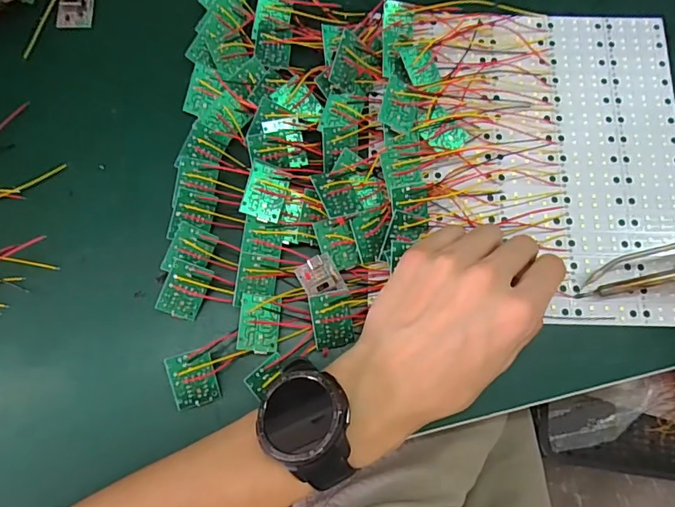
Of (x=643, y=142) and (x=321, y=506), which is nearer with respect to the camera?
(x=643, y=142)

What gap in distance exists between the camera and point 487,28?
0.372m

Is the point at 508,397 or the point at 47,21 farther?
the point at 47,21

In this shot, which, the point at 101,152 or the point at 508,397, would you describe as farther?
the point at 101,152

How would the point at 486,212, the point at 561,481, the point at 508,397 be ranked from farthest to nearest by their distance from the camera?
the point at 561,481
the point at 486,212
the point at 508,397

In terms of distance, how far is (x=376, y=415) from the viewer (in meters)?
0.248

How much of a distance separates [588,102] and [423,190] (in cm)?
15.4

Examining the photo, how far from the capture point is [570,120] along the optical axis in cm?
35.5

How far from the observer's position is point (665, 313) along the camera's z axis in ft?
1.048

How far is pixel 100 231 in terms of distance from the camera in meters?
0.331

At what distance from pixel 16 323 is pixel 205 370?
0.133m

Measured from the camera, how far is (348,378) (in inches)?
10.10

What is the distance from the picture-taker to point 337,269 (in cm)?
31.5

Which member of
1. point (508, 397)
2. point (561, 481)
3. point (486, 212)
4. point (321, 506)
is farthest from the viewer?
point (561, 481)

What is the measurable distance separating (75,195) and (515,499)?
50.5 cm

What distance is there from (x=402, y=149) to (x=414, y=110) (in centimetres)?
2.8

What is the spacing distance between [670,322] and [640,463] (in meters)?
0.856

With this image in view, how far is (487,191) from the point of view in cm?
33.9

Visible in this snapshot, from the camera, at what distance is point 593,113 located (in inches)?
14.02

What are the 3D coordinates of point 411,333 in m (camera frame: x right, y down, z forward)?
(0.040, 0.043, 0.255)

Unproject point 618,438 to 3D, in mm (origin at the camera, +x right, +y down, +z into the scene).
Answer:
(578, 380, 982)

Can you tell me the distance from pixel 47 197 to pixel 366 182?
22.4 cm

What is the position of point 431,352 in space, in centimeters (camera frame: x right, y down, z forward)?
(4.9, 5.2, 25.0)
